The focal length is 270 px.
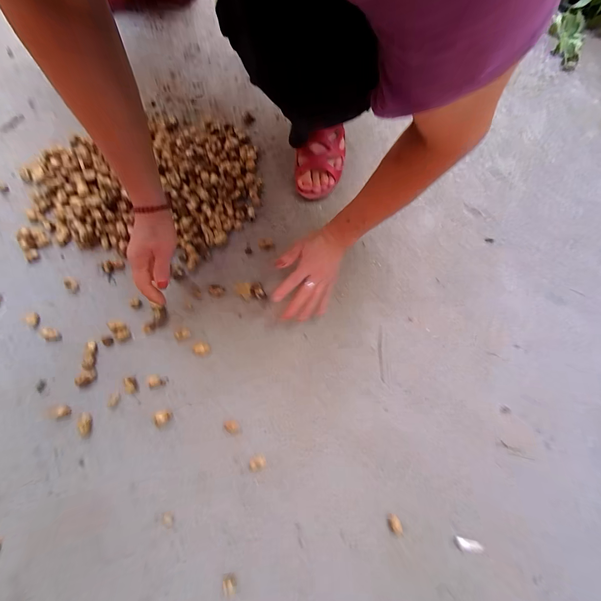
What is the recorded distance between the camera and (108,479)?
0.407m

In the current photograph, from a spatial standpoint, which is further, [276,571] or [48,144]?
[48,144]

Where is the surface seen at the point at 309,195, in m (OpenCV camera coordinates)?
(0.016, -0.191, 0.498)

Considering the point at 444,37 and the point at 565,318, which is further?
the point at 565,318

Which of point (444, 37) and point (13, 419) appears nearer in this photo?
point (444, 37)

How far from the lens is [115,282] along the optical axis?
1.546 feet

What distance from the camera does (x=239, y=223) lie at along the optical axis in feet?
1.609

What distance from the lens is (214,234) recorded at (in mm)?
480

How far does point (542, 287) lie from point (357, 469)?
443mm

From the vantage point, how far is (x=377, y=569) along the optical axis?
1.295 ft

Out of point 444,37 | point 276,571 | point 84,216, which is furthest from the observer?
point 84,216

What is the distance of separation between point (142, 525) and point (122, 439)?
0.123 metres

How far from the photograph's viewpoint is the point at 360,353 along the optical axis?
0.460m

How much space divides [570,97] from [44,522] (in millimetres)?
1187

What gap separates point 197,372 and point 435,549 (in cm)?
44.5

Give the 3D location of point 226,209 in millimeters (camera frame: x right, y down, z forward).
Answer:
(-132, -161, 486)

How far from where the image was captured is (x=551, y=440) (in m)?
0.429

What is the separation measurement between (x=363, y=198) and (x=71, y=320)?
0.503m

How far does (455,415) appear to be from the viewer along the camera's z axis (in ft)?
1.443

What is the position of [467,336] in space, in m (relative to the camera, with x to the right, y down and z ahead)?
(0.284, 0.061, 0.467)

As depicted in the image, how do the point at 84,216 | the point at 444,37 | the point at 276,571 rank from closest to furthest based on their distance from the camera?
1. the point at 444,37
2. the point at 276,571
3. the point at 84,216

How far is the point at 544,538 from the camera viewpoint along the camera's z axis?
39.7 centimetres

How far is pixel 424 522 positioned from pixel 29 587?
560 mm
